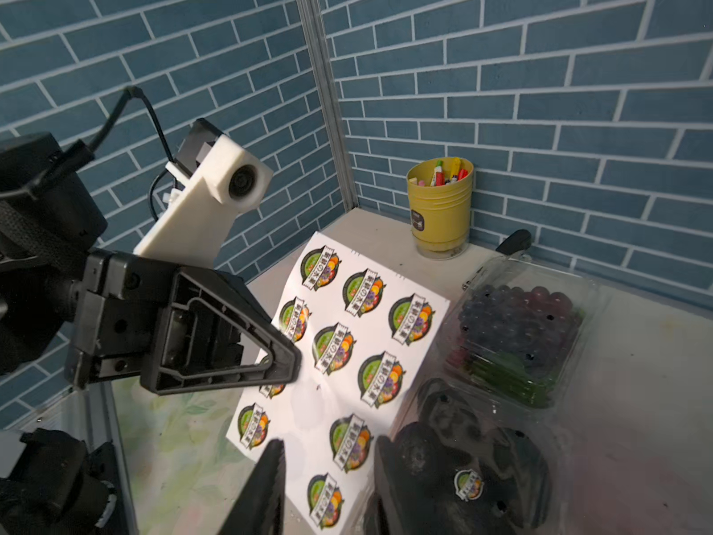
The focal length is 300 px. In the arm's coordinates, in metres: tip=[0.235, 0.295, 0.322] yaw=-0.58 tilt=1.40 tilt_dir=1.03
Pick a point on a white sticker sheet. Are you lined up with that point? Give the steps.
White sticker sheet: pixel (359, 318)
Where the gripper would land if lowered straight down: below the picture
Gap right in the picture ≈ 0.015 m
Gap up in the picture ≈ 0.071 m
Picture right, in the arm's axes = (cos(yaw), sin(yaw)) = (cos(-0.58), sin(-0.58)) = (0.836, -0.548)
Picture up, in the arm's axes = (-sin(yaw), cos(yaw)) = (0.548, 0.836)
Move = gap right × picture right + gap up × picture up = 0.015 × (0.836, -0.548) + 0.071 × (0.548, 0.836) = (0.051, 0.051) m
New position = tip + move = (0.235, 0.295) + (0.051, 0.051) = (0.286, 0.346) m
Length of the move = √(0.051² + 0.051²) = 0.072 m
Lined up (within 0.02 m)? 0.072 ≥ 0.02, so no
